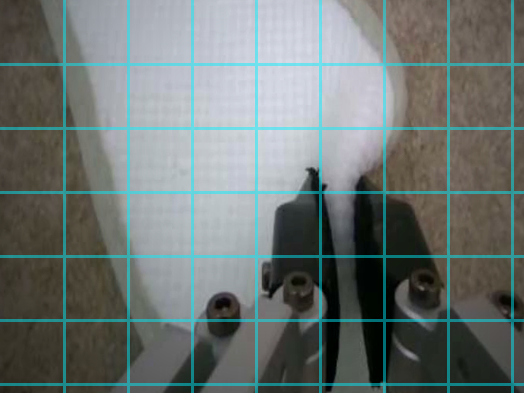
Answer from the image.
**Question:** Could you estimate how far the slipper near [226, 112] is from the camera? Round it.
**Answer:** 16 cm

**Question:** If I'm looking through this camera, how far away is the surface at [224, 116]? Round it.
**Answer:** 16 cm

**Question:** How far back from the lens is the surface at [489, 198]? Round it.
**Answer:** 14 cm

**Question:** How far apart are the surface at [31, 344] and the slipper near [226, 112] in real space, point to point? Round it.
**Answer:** 10 cm

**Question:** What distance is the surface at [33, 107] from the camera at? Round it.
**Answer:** 18 cm

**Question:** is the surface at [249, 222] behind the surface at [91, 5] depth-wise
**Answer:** no

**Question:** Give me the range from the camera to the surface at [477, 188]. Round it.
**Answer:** 14 cm

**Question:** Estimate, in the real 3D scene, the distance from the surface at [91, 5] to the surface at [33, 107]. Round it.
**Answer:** 4 cm

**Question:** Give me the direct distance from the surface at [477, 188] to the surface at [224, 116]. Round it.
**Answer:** 10 cm

